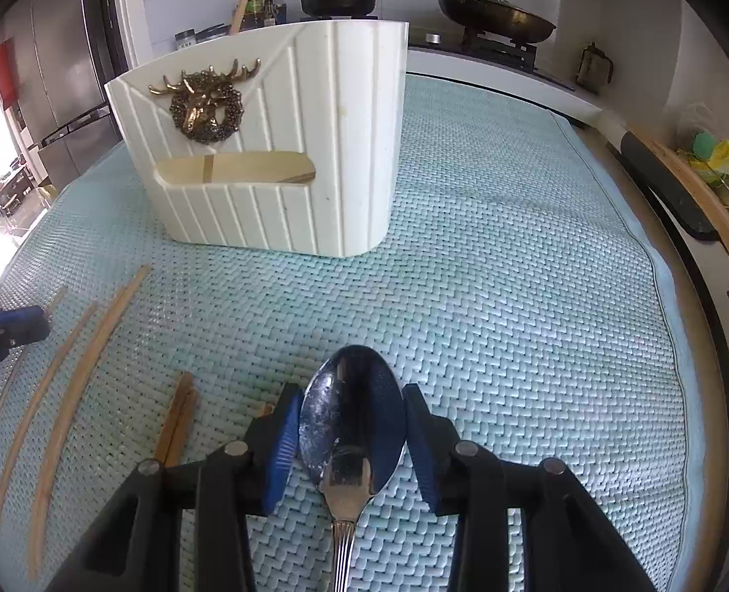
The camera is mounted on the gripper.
The estimated depth of the metal spoon located at x=350, y=413 from the camera is 10.0 centimeters.
The estimated depth of the cream utensil holder located at x=277, y=168 from the camera is 12.6 centimeters.
Measured in 3D, the distance from the cream utensil holder located at x=277, y=168 to the spot at x=278, y=284 is 6.3 centimeters.
Going straight from the spot at x=103, y=208 to the metal spoon located at x=350, y=413 covers 32.7 centimeters.
The depth of the spot at x=128, y=512 is 4.2 centimeters.
Along the camera's viewing axis, the spot at x=124, y=184 is 24.3 centimeters out.
